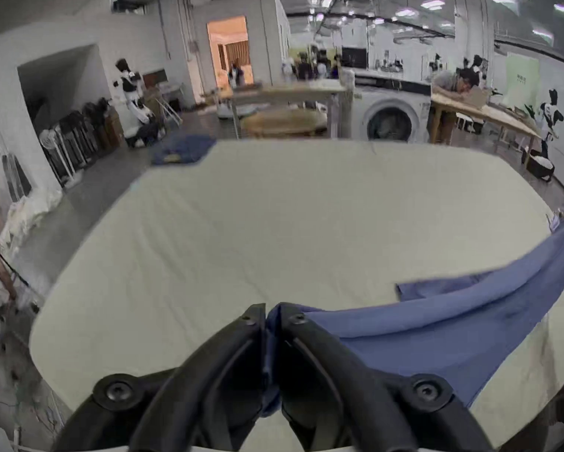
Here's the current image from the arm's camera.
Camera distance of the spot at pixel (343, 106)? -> Depth: 129.2 centimeters.
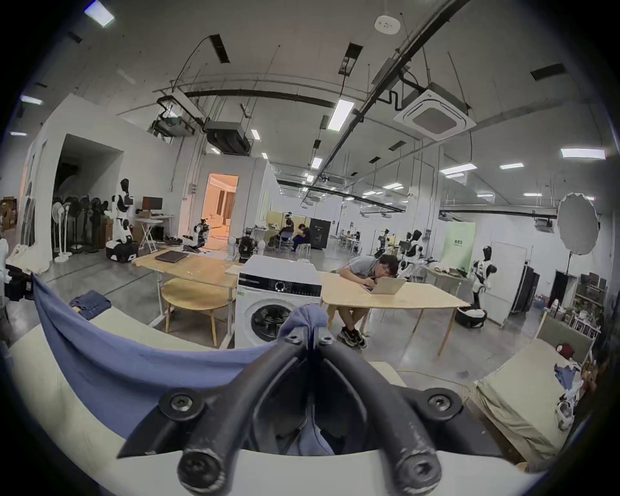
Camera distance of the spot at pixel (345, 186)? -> Depth: 777.7 centimeters.
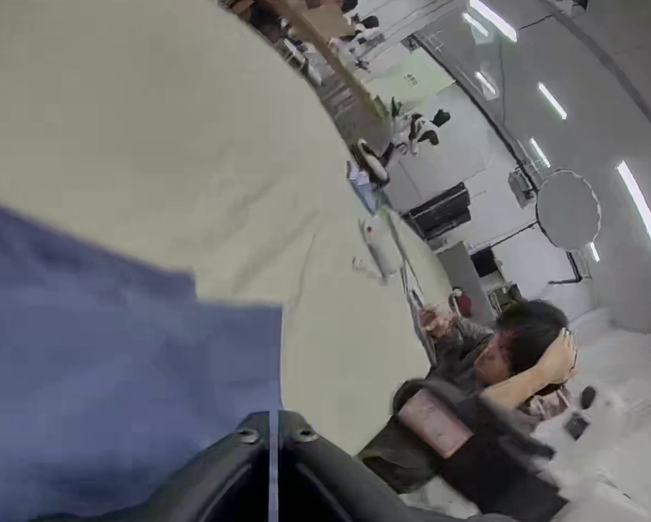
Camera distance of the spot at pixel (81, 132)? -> Depth: 15.8 centimeters.
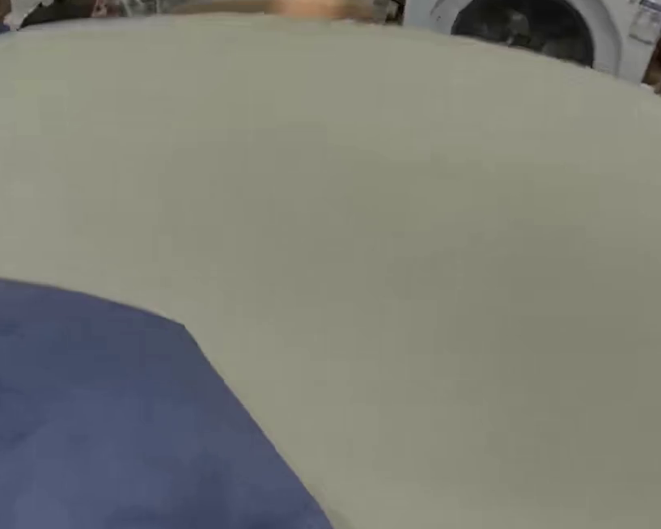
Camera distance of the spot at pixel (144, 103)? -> Depth: 36.1 centimeters.
